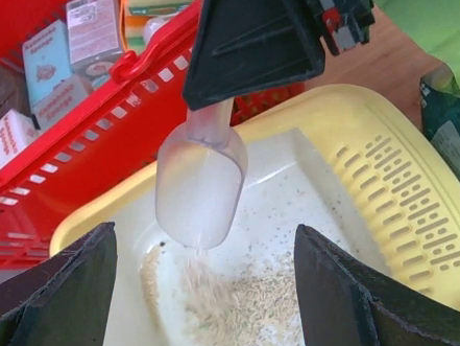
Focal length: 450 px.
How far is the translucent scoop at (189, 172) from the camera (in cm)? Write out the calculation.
True size: about 5.8 cm
Opposite edges: (157, 170), (244, 176)
Size in pixels = sqrt((244 - 157)^2 + (176 - 170)^2) = 87 px
Distance from the camera = focal length * true size / size in pixels = 450 * 5.8 / 87 = 30.0 cm
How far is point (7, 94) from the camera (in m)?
0.554
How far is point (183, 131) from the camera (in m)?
0.278
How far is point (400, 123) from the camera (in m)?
0.382
